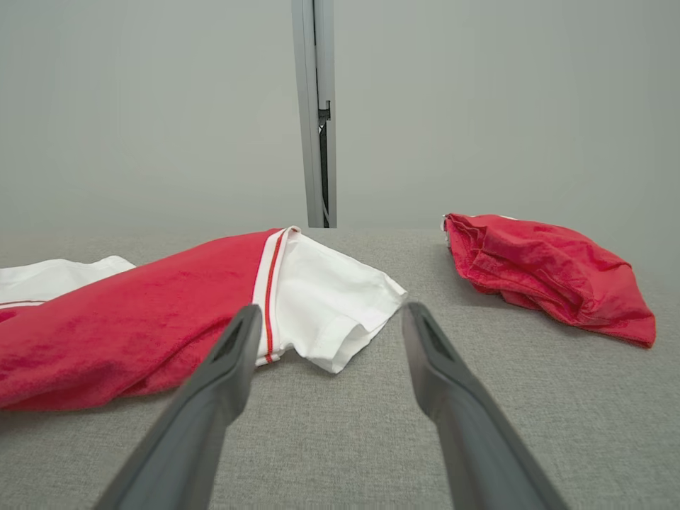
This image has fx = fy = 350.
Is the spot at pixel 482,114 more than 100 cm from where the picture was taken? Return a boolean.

false

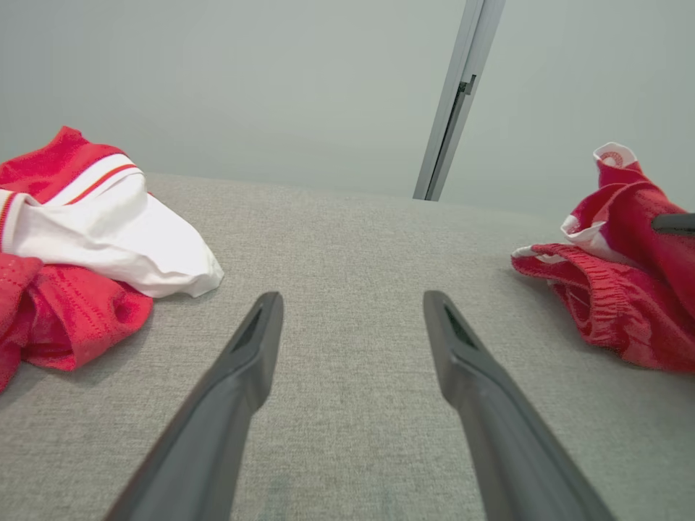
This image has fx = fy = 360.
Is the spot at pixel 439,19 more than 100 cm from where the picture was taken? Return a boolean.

false

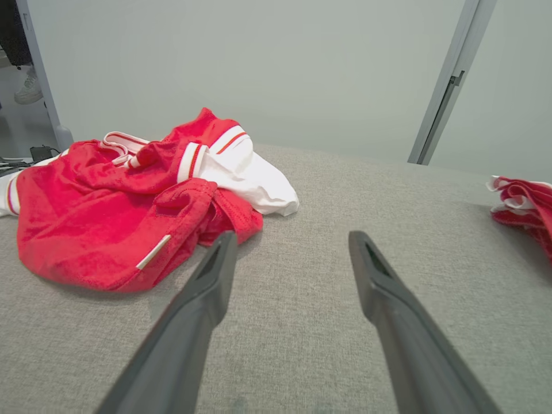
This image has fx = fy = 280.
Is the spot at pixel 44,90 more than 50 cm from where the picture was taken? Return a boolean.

true

